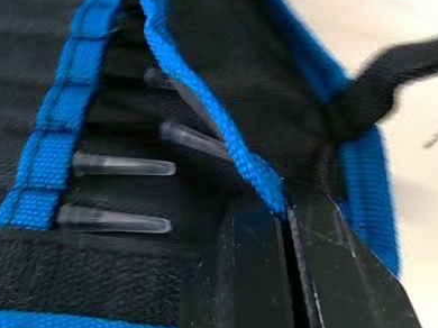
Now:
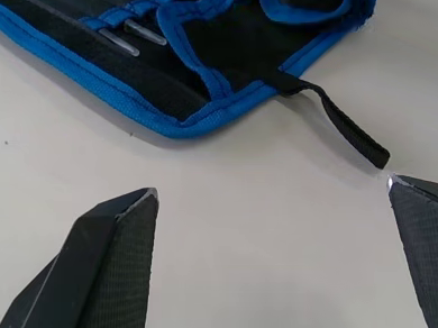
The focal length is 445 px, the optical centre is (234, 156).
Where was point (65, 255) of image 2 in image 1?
on the gripper
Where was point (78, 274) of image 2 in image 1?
on the gripper
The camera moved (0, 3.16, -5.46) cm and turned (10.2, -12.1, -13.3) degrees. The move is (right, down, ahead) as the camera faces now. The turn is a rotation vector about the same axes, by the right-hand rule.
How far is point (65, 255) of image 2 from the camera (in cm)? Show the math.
Match in image 1: it moves with the camera, so can't triangulate
Depth ≈ 6.8 cm
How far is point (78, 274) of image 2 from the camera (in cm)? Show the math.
Match in image 1: it moves with the camera, so can't triangulate
Depth ≈ 6.3 cm
